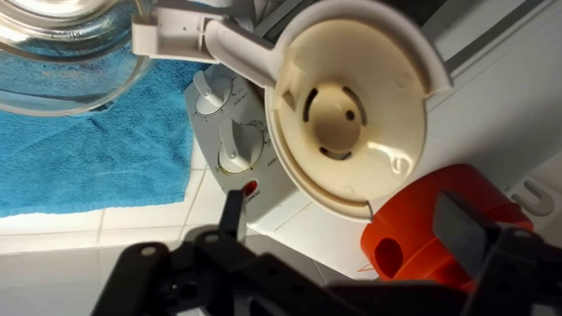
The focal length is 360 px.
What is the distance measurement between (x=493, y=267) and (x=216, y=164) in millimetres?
214

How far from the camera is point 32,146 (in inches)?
13.28

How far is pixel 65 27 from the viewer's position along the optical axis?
28.7cm

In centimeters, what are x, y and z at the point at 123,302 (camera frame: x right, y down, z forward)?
(-3.9, 3.6, 8.7)

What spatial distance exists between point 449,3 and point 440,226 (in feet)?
0.413

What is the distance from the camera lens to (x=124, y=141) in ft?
1.242

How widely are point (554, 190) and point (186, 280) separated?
2.961ft

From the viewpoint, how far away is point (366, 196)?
0.165m

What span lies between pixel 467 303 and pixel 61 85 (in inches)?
13.33

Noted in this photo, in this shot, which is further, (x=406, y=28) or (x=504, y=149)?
(x=504, y=149)

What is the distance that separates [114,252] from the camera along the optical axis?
19.05 inches

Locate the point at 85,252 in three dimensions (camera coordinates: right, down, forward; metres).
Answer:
(-0.258, 0.125, 0.466)

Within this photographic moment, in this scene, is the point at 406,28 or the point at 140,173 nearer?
the point at 406,28

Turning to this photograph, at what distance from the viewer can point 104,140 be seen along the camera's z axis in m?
0.367

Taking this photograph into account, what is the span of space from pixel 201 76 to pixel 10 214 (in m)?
0.268

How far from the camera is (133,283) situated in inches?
3.68

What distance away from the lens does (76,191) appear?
0.398 m

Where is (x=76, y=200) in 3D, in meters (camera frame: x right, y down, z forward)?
(-0.235, 0.049, 0.406)

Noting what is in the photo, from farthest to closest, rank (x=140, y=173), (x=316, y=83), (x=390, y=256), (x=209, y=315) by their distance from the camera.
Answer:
(x=140, y=173), (x=390, y=256), (x=316, y=83), (x=209, y=315)

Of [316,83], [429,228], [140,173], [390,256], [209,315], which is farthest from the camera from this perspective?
[140,173]

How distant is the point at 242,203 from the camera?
0.472ft

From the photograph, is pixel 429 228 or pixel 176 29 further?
pixel 429 228

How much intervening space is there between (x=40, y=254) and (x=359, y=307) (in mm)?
485
